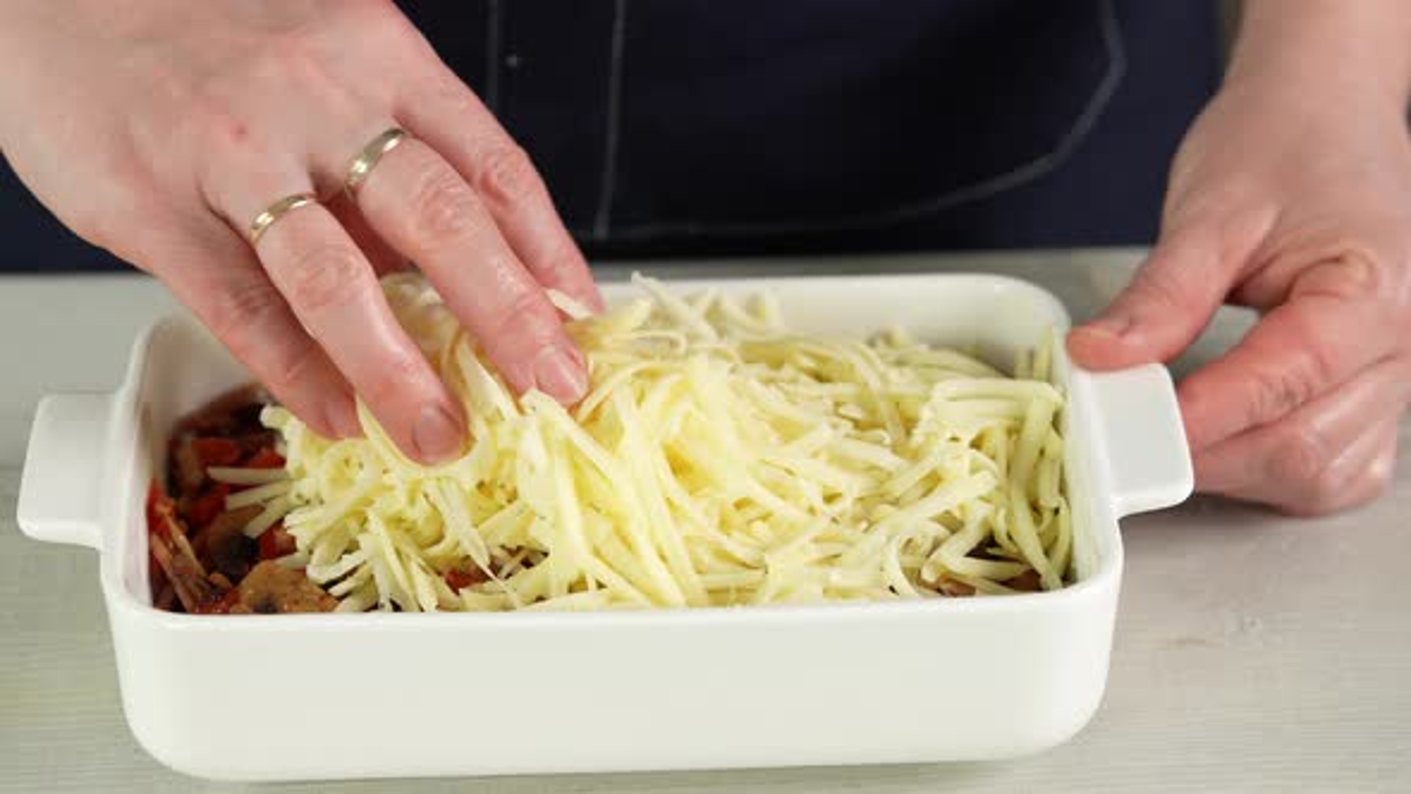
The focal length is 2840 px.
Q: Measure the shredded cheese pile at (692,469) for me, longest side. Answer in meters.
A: 0.196 meters
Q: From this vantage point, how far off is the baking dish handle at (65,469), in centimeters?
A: 66.6 centimeters
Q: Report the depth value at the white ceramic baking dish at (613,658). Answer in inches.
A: 24.2 inches
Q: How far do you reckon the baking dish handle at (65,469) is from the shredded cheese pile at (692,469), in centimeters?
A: 14.7 centimeters
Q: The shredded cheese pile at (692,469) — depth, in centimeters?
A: 67.2 centimeters
